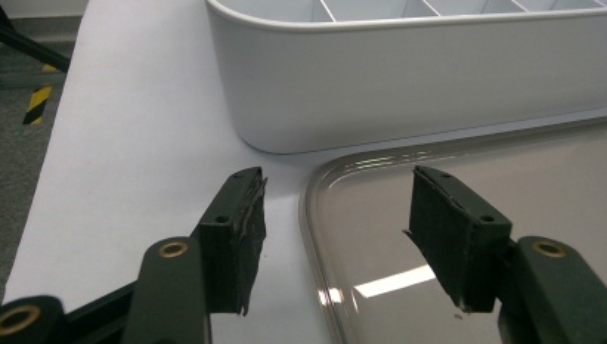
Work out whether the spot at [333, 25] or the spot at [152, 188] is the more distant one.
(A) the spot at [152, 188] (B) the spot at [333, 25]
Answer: A
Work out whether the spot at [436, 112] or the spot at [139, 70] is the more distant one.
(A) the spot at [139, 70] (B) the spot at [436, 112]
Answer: A
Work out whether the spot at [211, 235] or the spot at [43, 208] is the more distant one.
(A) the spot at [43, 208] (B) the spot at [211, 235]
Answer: A
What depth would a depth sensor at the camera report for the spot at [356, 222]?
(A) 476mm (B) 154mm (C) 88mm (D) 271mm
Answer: B
